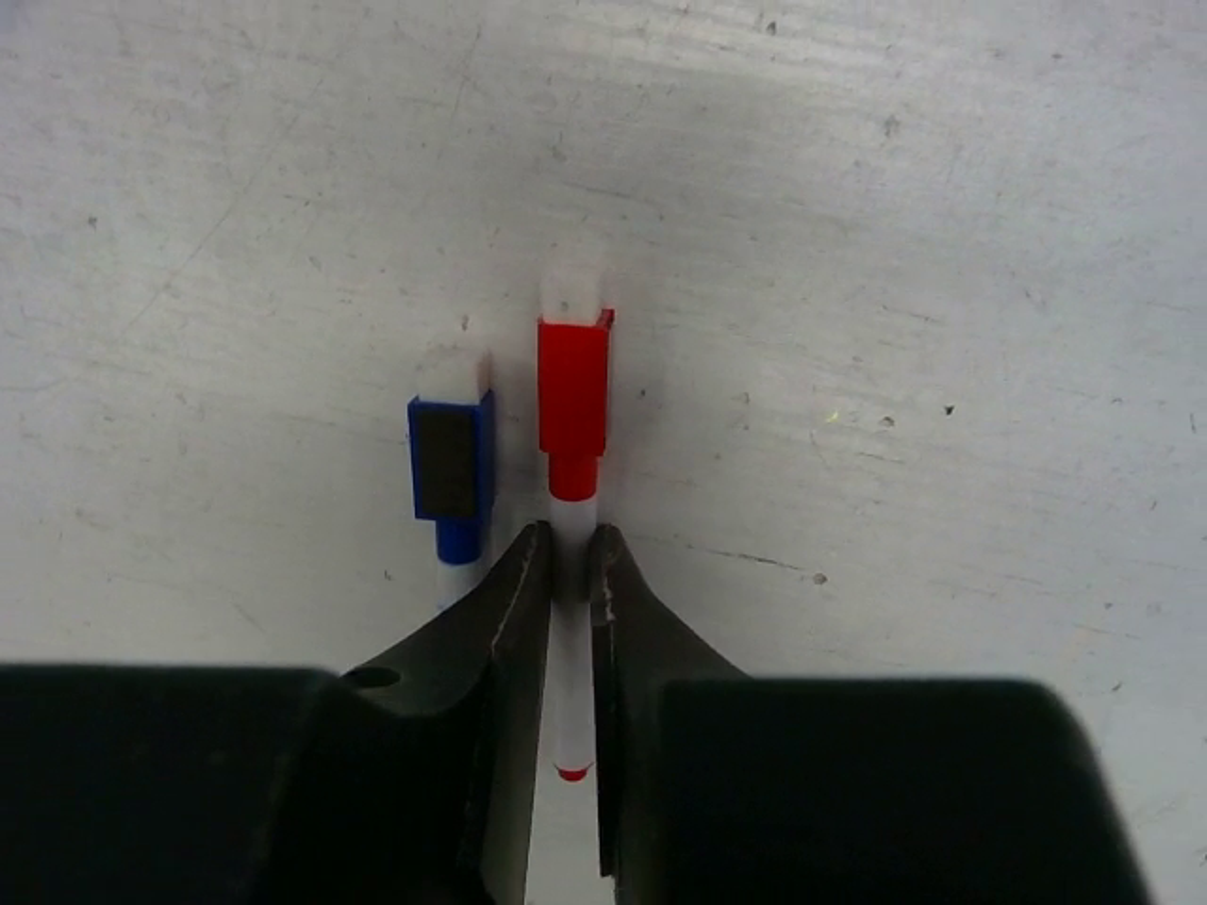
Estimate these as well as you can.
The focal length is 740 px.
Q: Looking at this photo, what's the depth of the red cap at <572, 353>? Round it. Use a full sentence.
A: Along the camera's viewing axis, the red cap at <572, 353> is 13cm out.
